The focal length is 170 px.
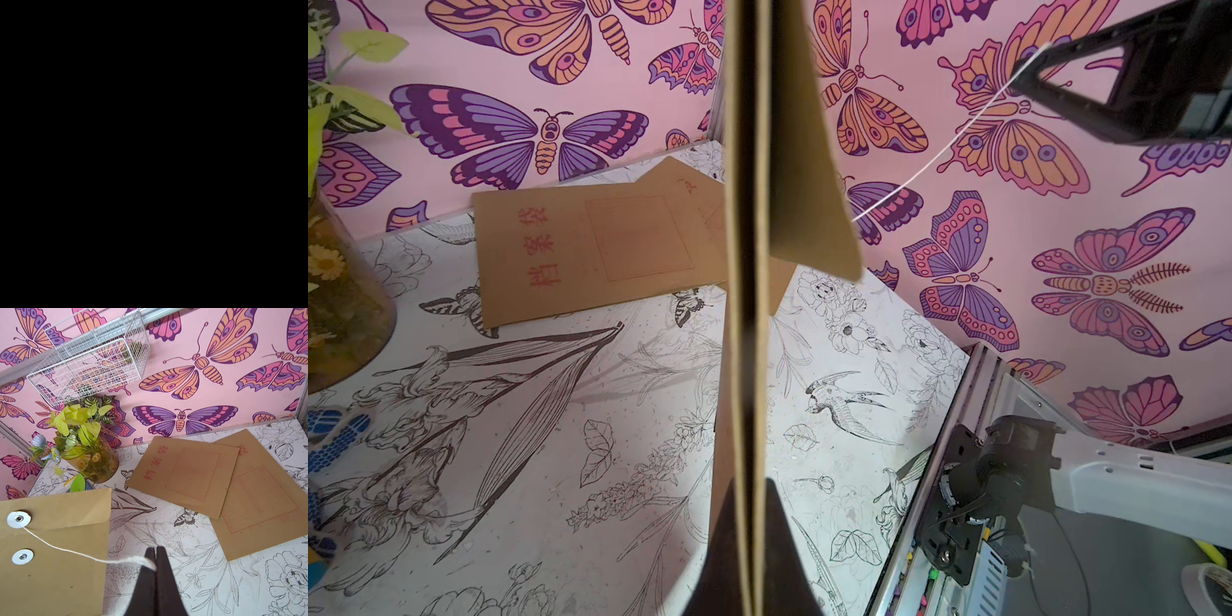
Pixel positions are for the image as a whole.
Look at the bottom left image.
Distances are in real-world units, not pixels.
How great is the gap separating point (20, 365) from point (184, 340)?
505 mm

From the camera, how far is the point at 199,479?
548 mm

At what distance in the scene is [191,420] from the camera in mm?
653

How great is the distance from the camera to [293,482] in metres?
0.449

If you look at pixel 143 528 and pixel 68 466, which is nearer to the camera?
pixel 143 528

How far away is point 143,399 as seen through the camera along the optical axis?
61.7 cm

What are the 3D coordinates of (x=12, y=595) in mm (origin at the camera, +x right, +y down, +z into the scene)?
(-207, 183, 257)

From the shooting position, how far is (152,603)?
64 mm

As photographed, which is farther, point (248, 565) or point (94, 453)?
point (94, 453)

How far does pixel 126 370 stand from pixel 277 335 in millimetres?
416

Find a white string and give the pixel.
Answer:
(72,552)

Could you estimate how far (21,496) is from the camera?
0.876m

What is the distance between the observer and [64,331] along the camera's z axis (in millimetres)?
489

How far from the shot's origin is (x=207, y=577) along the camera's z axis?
40.5cm

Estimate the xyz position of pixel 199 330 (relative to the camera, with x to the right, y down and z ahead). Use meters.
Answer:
(0.118, -0.321, 0.446)

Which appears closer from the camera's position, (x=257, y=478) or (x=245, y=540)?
(x=245, y=540)

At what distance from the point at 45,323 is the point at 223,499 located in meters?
0.679

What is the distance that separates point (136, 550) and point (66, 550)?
275 millimetres
